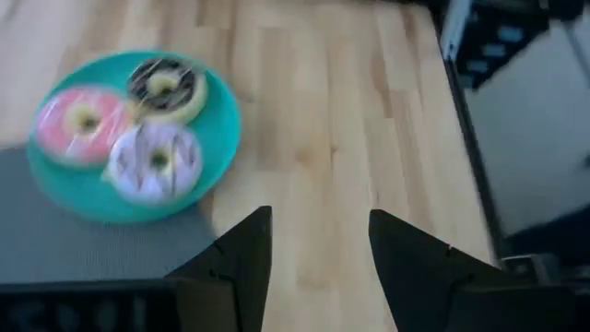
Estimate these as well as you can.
> What's the depth to pixel column 162, row 102?
It's roughly 30.7 centimeters from the lens.
> Estimate, in the real 3D scene, the distance from pixel column 162, row 102 to pixel column 558, row 136.
~52.8 centimeters
> What distance separates pixel column 46, row 268 from the camera?
27.0 centimeters.
